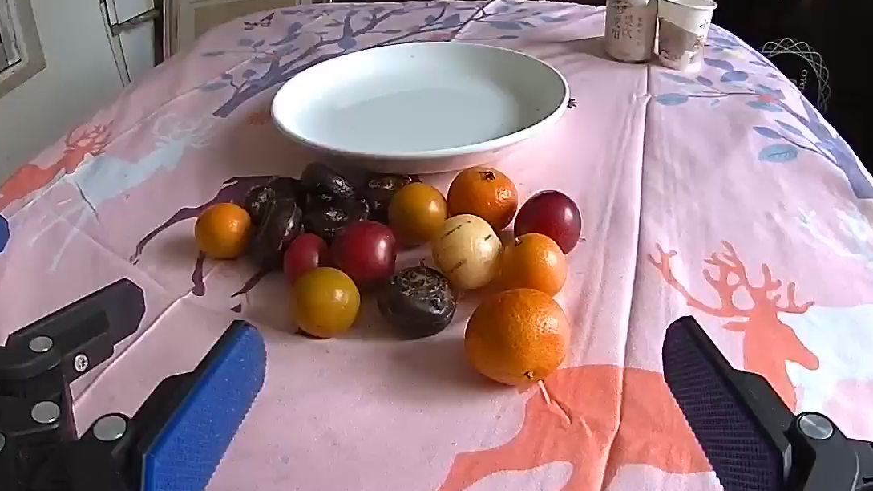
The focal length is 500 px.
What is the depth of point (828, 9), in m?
1.044
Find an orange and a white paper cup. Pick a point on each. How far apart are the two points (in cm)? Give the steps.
Orange: pixel (519, 330), depth ≈ 19.8 cm
White paper cup: pixel (684, 12), depth ≈ 49.3 cm
Difference across the image ≈ 33.7 cm
Depth difference = 49.3 − 19.8 = 29.5 cm
Straight-line distance = √(difference across the image² + depth difference²) = √(33.7² + 29.5²) = 44.8 cm
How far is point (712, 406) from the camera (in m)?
0.082
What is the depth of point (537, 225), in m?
0.275
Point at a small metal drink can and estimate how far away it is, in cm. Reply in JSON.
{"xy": [630, 5], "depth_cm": 52.7}
